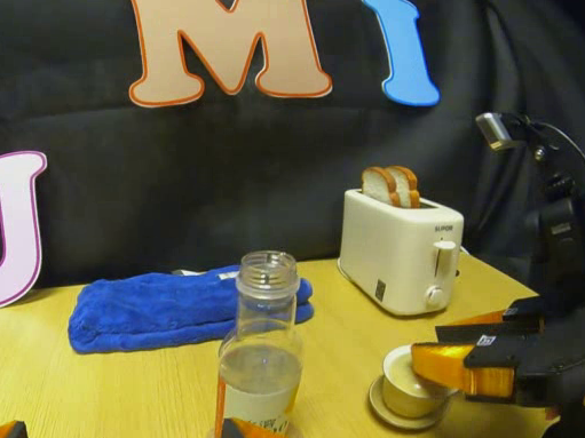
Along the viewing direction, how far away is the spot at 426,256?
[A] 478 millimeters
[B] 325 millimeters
[A] 478 millimeters
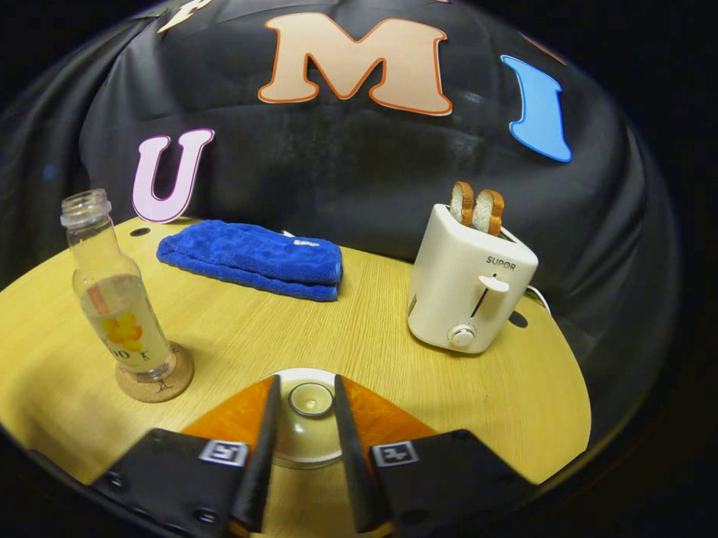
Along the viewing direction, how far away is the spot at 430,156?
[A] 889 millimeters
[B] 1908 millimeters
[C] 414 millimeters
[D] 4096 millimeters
[C] 414 millimeters
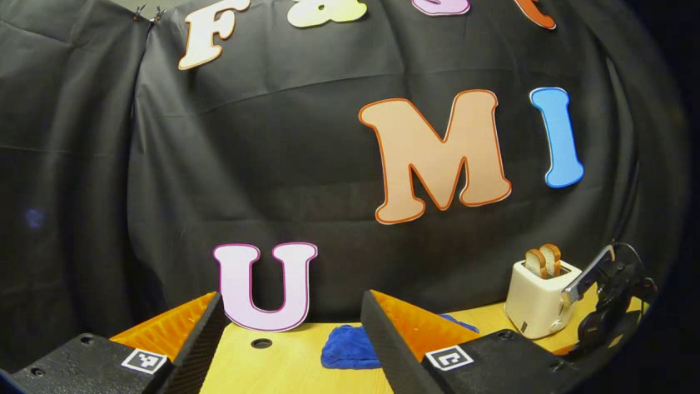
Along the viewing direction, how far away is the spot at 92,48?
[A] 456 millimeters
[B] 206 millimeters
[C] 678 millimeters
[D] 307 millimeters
[A] 456 millimeters
